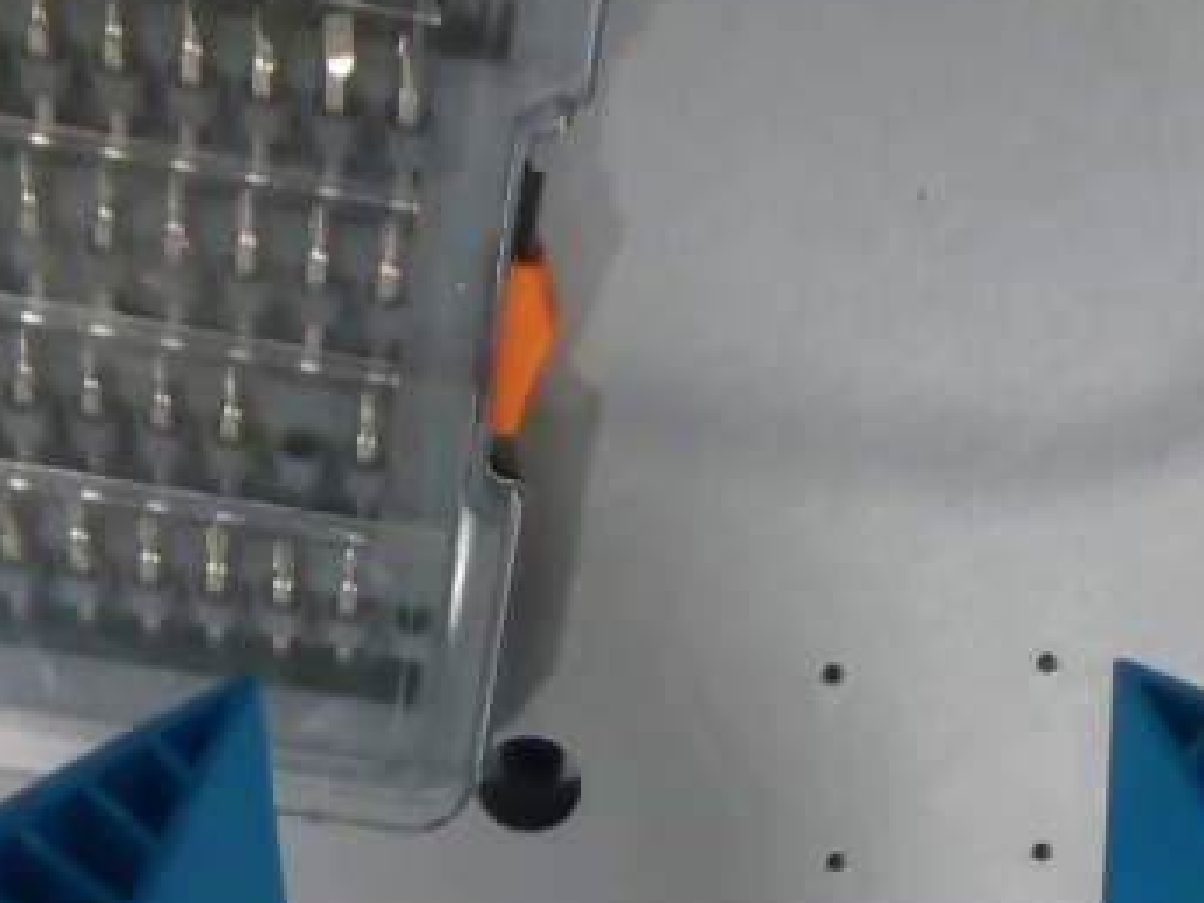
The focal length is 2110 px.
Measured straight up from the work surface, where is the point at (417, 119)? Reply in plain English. The point at (417, 119) is 0.017 metres above the work surface.
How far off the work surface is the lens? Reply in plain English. The lens's height over the work surface is 0.322 metres.
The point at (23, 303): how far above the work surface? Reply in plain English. Measured up from the work surface, the point at (23, 303) is at 0.018 metres.
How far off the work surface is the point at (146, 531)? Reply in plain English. Relative to the work surface, the height of the point at (146, 531) is 0.017 metres.
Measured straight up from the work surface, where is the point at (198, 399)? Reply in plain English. Measured up from the work surface, the point at (198, 399) is at 0.017 metres.
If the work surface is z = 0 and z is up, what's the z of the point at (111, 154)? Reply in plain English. The point at (111, 154) is 0.018 metres above the work surface.
